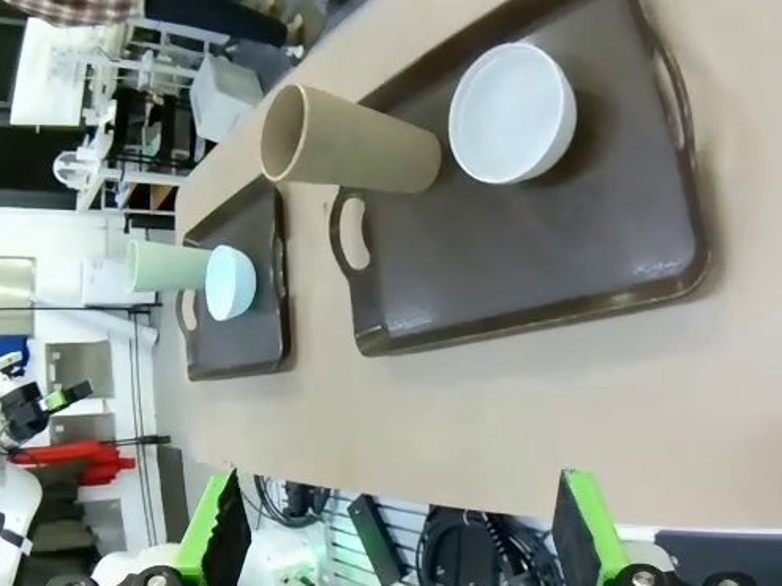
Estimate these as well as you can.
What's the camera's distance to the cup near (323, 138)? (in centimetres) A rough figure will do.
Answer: 45 centimetres
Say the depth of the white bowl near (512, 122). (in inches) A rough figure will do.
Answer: 18 inches
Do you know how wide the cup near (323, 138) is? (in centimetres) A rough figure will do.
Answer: 7 centimetres
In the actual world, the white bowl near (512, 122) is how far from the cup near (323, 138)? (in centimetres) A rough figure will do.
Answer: 16 centimetres
